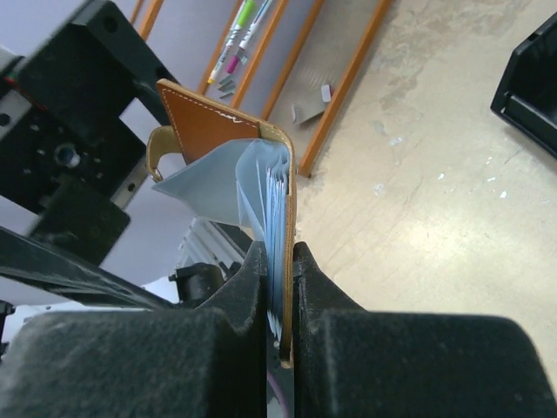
What's the depth to point (x=86, y=96)? Tell me briefly.
Answer:
Point (x=86, y=96) is at a depth of 181 mm.
Work out which of point (x=210, y=161) and point (x=196, y=352) is closer to the camera. Tell me briefly.
Answer:
Between point (x=210, y=161) and point (x=196, y=352), the one more in the foreground is point (x=196, y=352).
depth from camera for point (x=52, y=73)
Tell me briefly.
Answer:
Looking through the camera, point (x=52, y=73) is about 166 mm away.
Compared with point (x=411, y=257), is point (x=176, y=206) closer to the camera?
Answer:
No
